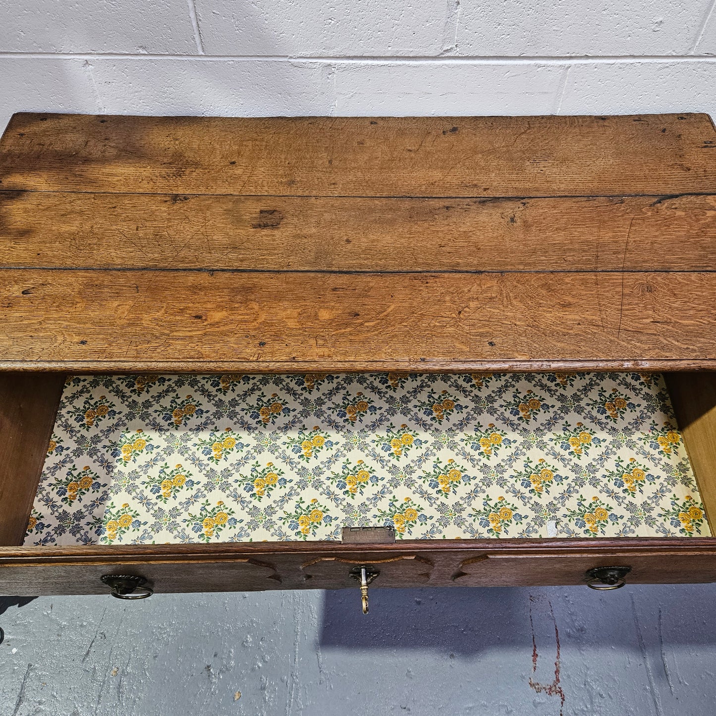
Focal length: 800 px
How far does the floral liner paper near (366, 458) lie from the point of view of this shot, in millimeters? 1024 millimeters from the camera.
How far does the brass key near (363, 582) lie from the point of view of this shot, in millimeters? 873 millimeters from the camera.
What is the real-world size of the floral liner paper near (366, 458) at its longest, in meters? It measures roughly 0.818 meters.
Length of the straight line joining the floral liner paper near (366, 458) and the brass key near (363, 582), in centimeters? 19.1 centimeters
